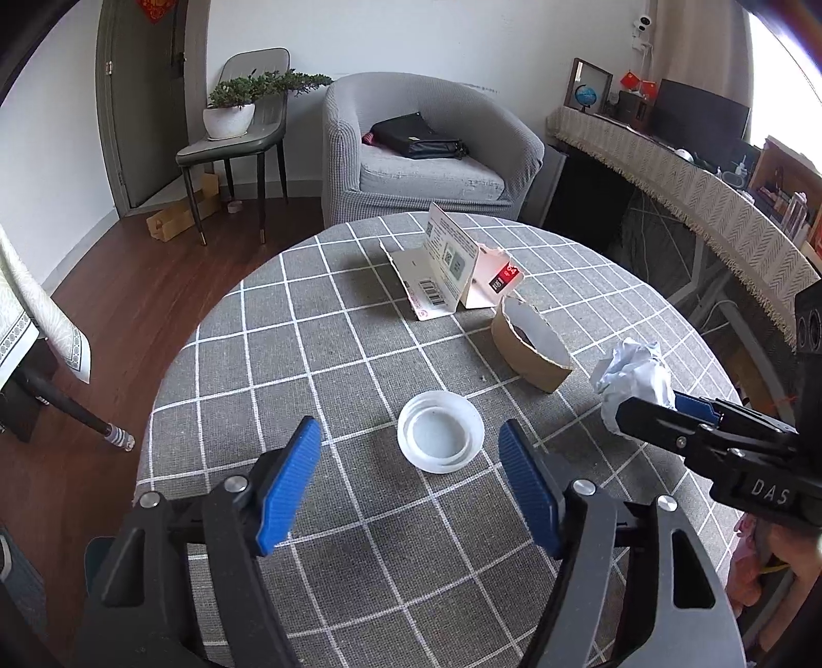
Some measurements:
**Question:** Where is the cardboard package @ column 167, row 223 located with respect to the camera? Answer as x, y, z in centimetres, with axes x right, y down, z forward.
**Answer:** -113.5, -55.1, 108.8

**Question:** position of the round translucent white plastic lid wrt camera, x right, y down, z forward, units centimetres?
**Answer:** 1.5, 4.3, 14.6

